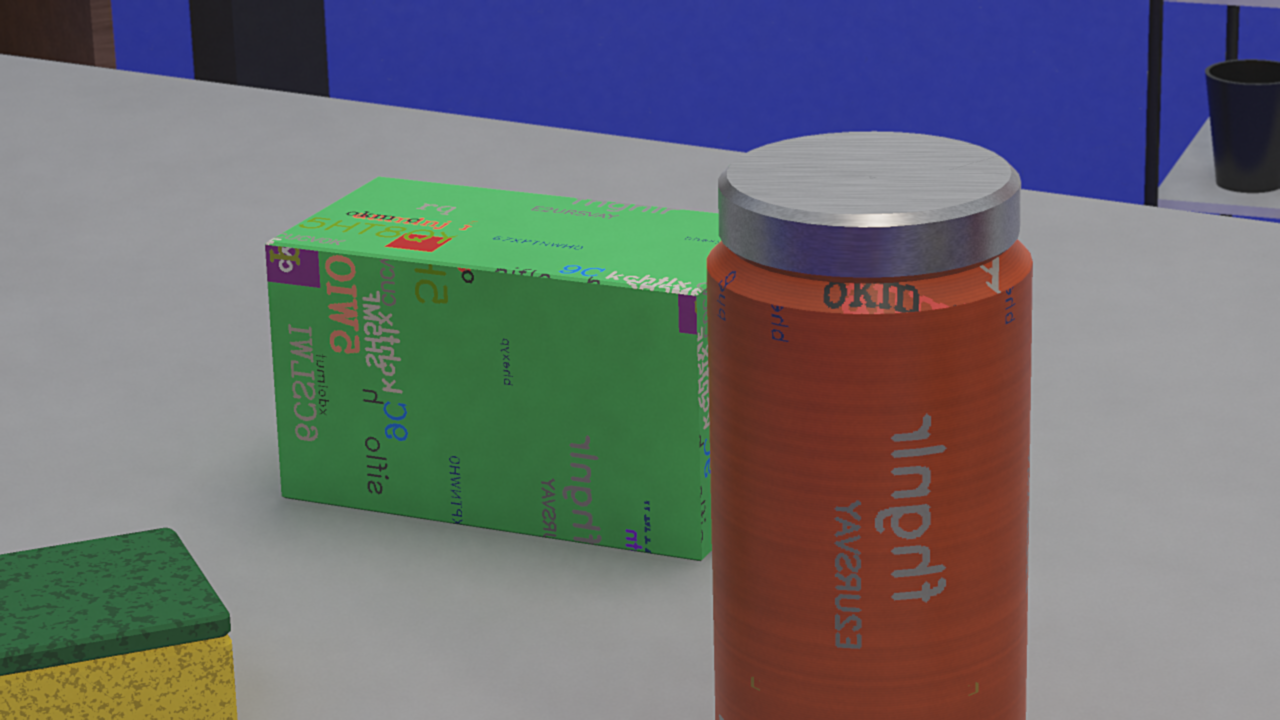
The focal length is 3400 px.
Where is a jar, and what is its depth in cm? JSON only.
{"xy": [870, 431], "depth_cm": 71.1}
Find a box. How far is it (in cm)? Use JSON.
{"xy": [498, 363], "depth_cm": 91.9}
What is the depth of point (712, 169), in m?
1.255
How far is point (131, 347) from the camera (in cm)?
108.7
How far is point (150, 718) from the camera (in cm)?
81.2
